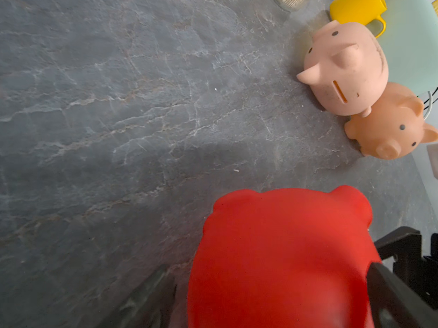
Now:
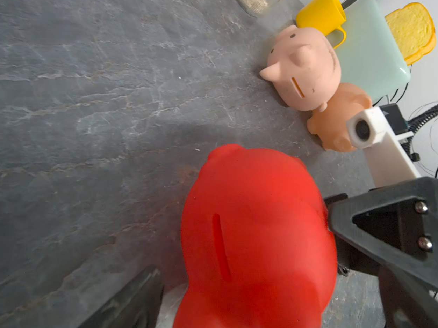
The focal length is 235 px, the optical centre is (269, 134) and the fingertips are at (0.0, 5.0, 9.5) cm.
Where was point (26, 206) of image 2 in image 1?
[62, 258]
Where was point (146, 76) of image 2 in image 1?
[182, 92]
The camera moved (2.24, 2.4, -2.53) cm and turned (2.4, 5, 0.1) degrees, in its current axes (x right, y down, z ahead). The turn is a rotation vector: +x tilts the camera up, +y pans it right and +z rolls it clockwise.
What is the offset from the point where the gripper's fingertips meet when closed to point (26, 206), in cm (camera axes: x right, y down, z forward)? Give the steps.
Match in image 1: (62, 258)
Lens distortion: small
Without the rotation = (62, 258) rotated by (-2.4, -5, -0.1) degrees = (17, 283)
Shift in y = 283 - 206 = 77 px
Pixels from centre = 283 - 134 = 149 px
Depth = (focal length * move down - pixels from centre * move ahead) / shift = (235 * 2.4 - 149 * (-2.53)) / 77 = (564 - (-376.97)) / 77 = 940.97 / 77 = 12.2 cm
Right of the camera: about -12.7 cm
Down from the camera: about 3.5 cm
From the fingertips = (right, down, depth) - fingertips = (-12.7, 3.5, 12.2) - (0.0, 5.0, 9.5) = (-12.7, -1.5, 2.7) cm
If I closed now, would that point be between the fingertips? no
